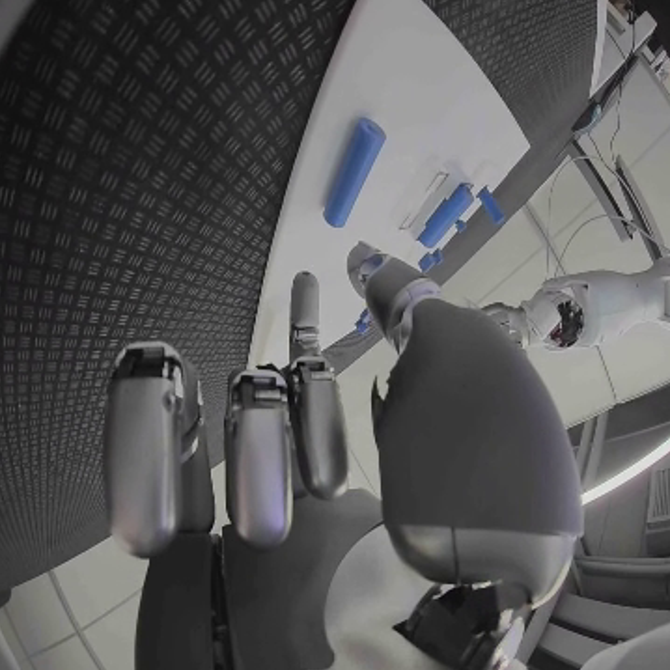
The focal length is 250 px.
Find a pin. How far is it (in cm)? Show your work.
Location: (353, 170)
Edges: (331, 224), (374, 122)
Size in pixels = √((374 - 331)² + (224 - 122)²) = 111 px
Physical size ≈ 4.5 cm
Distance = focal length · physical size / size in pixels = 250 · 4.5 / 111 = 10.1 cm
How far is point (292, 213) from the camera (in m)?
0.12
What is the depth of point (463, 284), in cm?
152.5
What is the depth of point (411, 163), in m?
0.15
